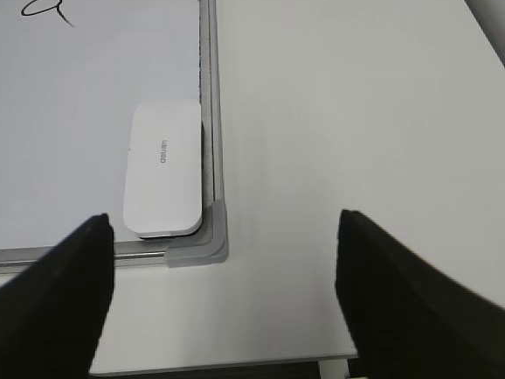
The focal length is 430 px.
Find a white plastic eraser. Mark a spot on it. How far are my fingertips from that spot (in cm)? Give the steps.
Where the fingertips would meet: at (223, 243), depth ≈ 12.1 cm
White plastic eraser: at (164, 171), depth ≈ 34.8 cm
Ahead = object depth - fingertip depth = 34.8 - 12.1 = 22.7 cm
Right of the fingertips ≈ -5.0 cm
Down from the fingertips ≈ -1.1 cm
Total distance = sqrt(ahead^2 + right^2 + down^2) = sqrt(22.7^2 + (-5.0)^2 + (-1.1)^2) = 23.3 cm
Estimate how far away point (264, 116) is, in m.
0.41
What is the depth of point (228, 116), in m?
0.42
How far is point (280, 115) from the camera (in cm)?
41.5
